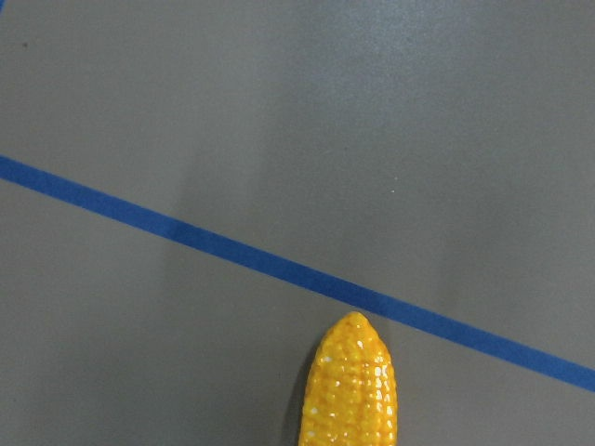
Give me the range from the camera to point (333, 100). 196 mm
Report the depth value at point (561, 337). 201 mm
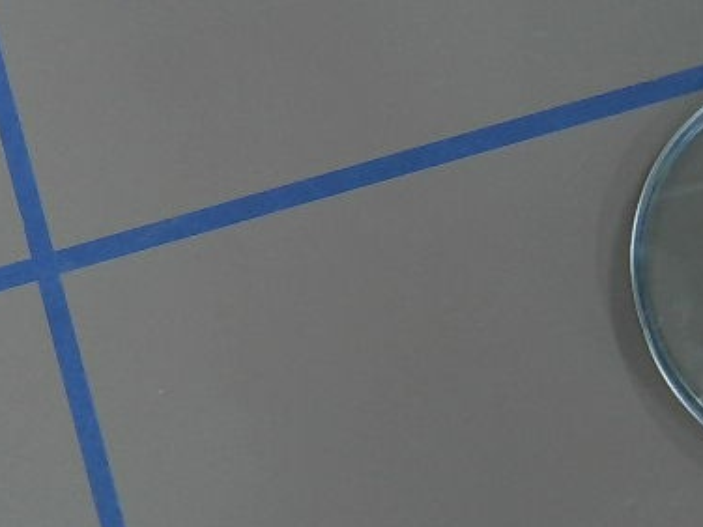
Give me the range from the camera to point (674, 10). 377 mm
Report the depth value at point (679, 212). 375 mm
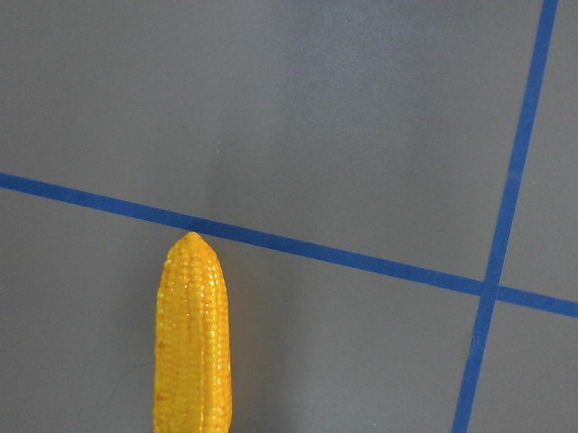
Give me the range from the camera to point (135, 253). 284 mm
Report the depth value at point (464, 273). 279 mm
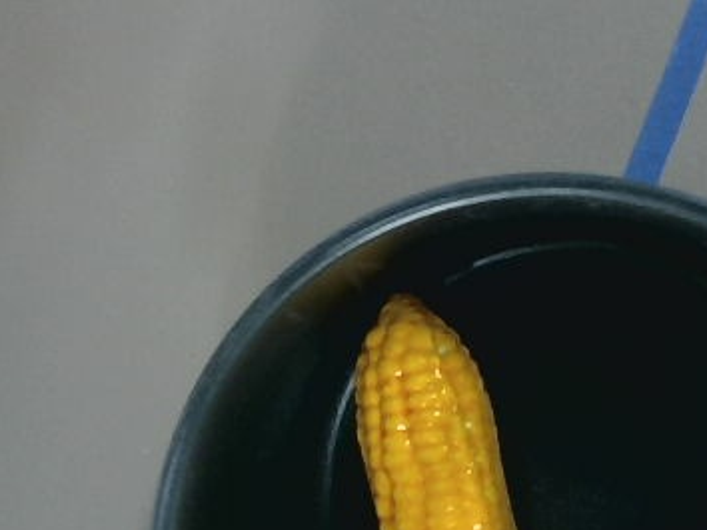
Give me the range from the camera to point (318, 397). 267 mm
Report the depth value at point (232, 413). 217 mm
